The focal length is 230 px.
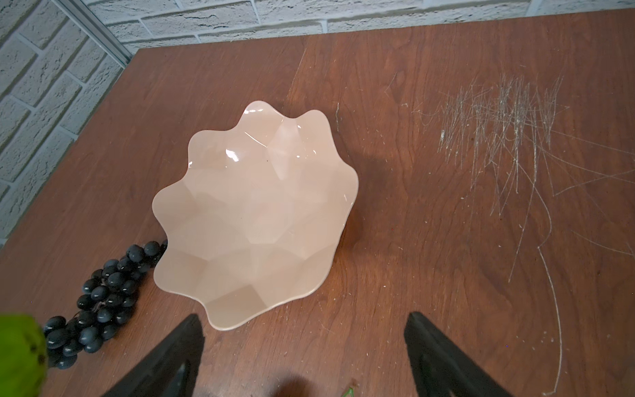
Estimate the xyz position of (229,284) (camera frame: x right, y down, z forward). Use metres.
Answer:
(-0.101, 0.091, 0.258)

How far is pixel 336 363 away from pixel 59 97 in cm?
82.2

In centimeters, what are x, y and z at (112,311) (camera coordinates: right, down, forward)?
(-27.1, 14.0, 29.0)

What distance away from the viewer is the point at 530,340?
0.706ft

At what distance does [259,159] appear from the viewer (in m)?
0.332

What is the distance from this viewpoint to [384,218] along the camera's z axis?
0.281 m

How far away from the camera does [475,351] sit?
0.219 metres

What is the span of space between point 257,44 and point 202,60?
0.456ft

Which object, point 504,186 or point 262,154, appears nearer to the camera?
point 504,186

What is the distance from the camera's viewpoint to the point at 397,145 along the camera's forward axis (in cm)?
31.4

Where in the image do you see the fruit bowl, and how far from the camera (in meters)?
[259, 214], 0.314 meters

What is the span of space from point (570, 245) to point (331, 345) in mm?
248

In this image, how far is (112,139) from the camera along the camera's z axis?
1.561 ft

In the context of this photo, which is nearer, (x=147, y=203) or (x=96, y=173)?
(x=147, y=203)

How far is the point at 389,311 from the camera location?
244 millimetres

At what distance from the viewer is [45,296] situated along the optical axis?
0.359 metres

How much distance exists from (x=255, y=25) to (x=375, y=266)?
19.71 inches

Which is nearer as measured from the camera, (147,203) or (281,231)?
(281,231)
